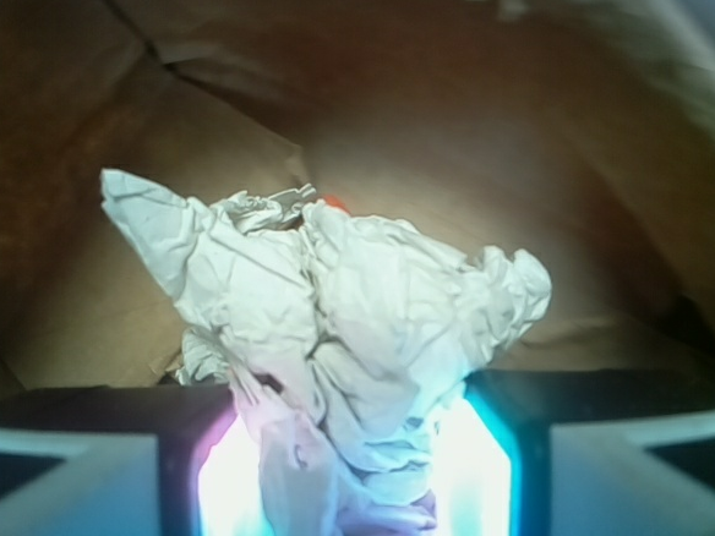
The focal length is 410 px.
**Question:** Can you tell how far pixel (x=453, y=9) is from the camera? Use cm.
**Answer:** 11.5

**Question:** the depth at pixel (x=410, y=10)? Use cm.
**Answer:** 12.1

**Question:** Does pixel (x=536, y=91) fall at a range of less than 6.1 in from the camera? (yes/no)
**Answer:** yes

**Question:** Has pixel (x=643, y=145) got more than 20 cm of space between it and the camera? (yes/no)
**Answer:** no

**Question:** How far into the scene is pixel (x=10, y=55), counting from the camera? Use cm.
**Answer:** 11.6

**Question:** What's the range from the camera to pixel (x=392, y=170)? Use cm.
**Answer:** 16.7

